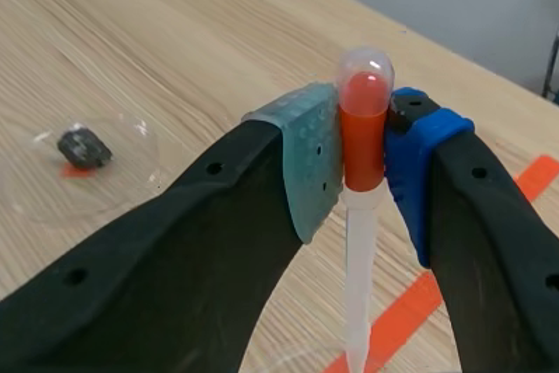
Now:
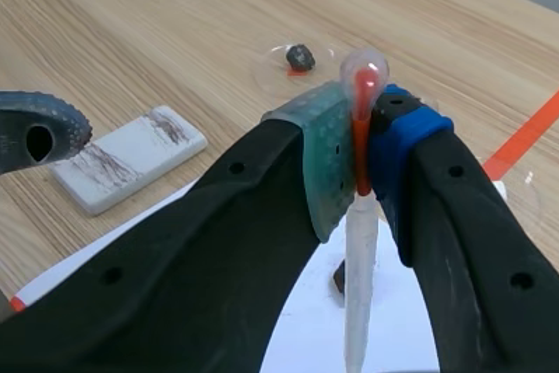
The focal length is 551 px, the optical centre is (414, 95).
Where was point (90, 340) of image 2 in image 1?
on the gripper
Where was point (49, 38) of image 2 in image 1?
out of view
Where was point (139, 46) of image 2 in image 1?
out of view
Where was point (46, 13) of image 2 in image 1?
out of view
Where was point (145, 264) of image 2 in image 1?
on the gripper
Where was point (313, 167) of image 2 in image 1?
on the gripper
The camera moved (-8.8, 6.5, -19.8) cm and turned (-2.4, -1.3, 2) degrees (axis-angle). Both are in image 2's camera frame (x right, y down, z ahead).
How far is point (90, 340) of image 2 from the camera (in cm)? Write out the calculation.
Same point in image 1: it moves with the camera, so can't triangulate
Depth by eye ≈ 5.5 cm
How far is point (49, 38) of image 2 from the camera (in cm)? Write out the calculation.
Same point in image 1: out of view, so can't triangulate
Depth by eye ≈ 56.5 cm
